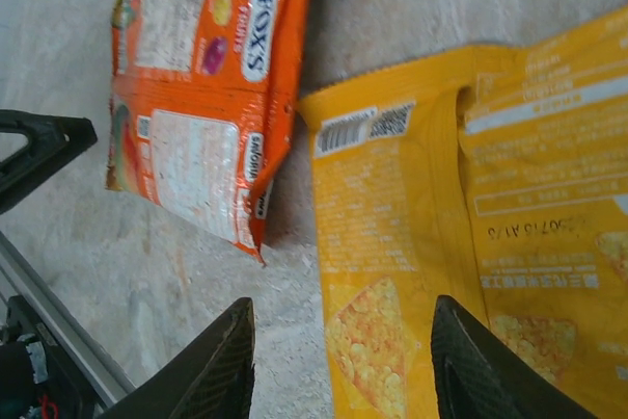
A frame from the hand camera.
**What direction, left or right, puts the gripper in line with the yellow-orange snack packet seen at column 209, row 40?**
left

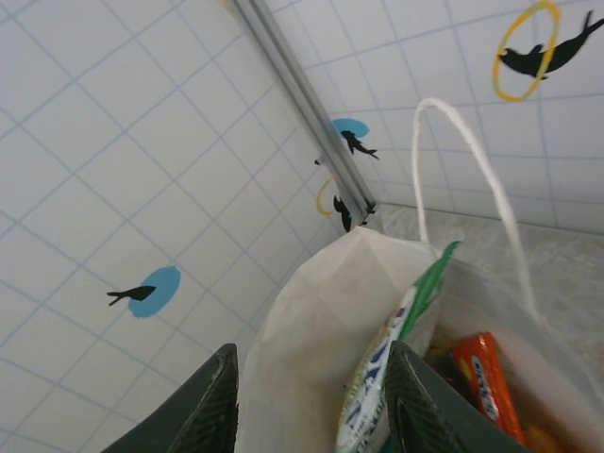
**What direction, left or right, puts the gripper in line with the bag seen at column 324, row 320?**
right

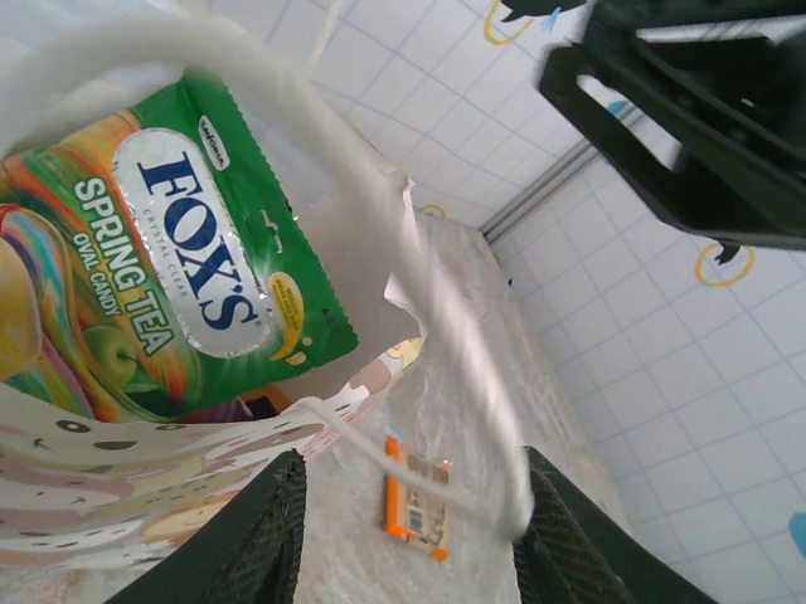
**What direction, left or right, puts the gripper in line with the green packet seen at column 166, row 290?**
left

